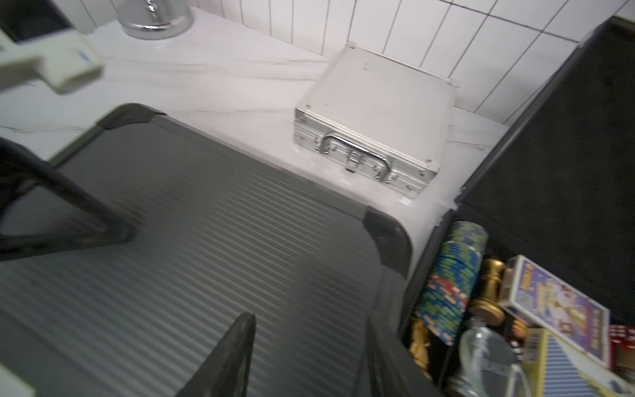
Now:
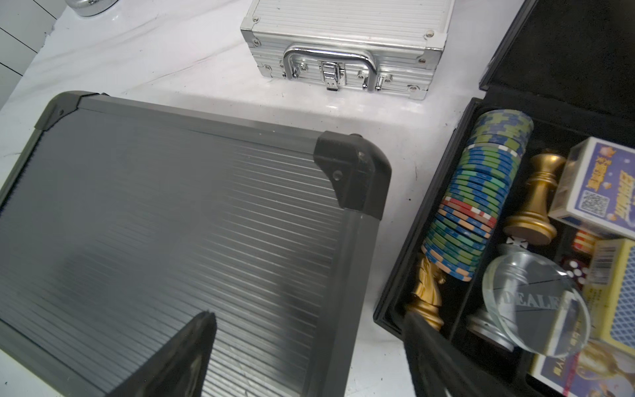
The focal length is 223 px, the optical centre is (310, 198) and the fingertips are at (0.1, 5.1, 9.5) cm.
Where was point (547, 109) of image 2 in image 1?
[494, 229]
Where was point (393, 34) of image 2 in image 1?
[406, 151]
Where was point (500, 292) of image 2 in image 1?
[471, 357]
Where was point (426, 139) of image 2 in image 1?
[414, 227]
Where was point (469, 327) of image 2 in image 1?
[449, 386]
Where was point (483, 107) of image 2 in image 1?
[457, 217]
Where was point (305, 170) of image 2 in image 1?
[354, 229]
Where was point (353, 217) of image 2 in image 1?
[391, 274]
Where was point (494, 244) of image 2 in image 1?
[463, 320]
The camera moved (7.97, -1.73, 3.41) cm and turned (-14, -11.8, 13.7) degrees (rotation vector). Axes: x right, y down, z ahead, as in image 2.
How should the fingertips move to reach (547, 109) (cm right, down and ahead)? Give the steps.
Same point in image 1: (494, 229)
Lens distortion: small
Without the rotation = (494, 229) rotated by (14, 11.8, -13.7) degrees = (590, 113)
Disparity in x = 590 - 547 = 43 px
Pixels from centre = 590 - 310 = 280 px
Depth = (focal length * move right - pixels from centre * move ahead) / disparity = (223 * 7.97 - 280 * 3.41) / 43 = (1777.31 - 954.8) / 43 = 822.51 / 43 = 19.1 cm
Right of the camera ~ 20.5 cm
Down from the camera ~ -7.2 cm
From the fingertips = (right, down, depth) - fingertips = (20.5, -7.2, 19.1) - (0.1, 5.1, 9.5) = (20.4, -12.3, 9.6) cm
Between the fingers? no
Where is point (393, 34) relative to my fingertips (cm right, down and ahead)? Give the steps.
Same point in image 1: (406, 151)
Lens distortion: small
Without the rotation = (406, 151) rotated by (14, 11.8, -13.7) degrees = (456, 46)
Disparity in x = 456 - 393 = 63 px
Pixels from centre = 456 - 310 = 146 px
Depth = (focal length * move right - pixels from centre * move ahead) / disparity = (223 * 7.97 - 146 * 3.41) / 63 = (1777.31 - 497.86) / 63 = 1279.45 / 63 = 20.3 cm
Right of the camera ~ 7.6 cm
Down from the camera ~ -14.0 cm
From the fingertips = (right, down, depth) - fingertips = (7.6, -14.0, 20.3) - (0.1, 5.1, 9.5) = (7.5, -19.1, 10.8) cm
Between the fingers? no
